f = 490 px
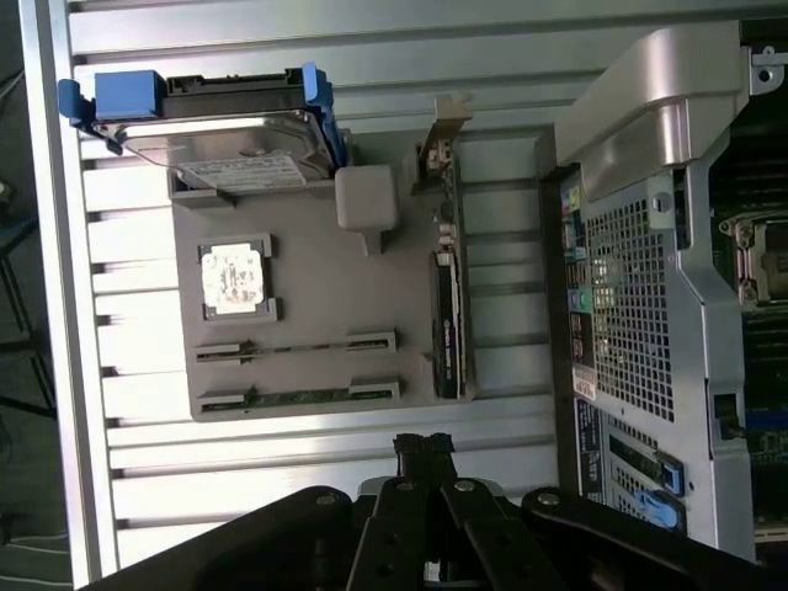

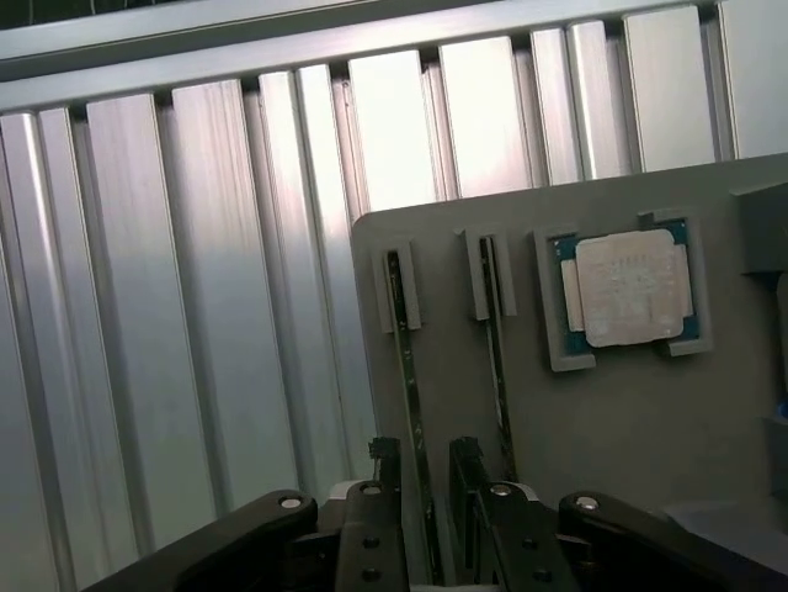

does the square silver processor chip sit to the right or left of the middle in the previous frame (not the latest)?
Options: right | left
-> left
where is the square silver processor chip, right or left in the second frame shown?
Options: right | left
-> right
